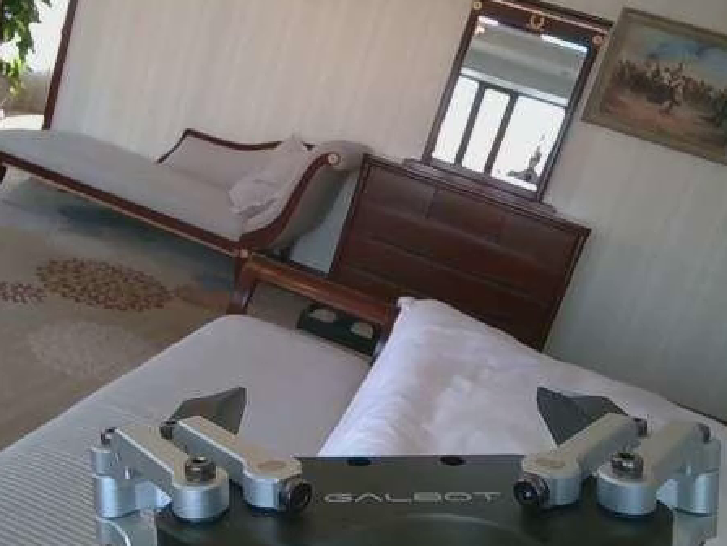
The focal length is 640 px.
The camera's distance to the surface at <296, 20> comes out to 362 centimeters.
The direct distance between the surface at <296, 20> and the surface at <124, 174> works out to 131 centimeters.
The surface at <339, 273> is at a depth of 334 centimeters.
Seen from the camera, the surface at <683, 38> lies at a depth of 325 centimeters.
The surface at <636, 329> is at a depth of 354 centimeters.
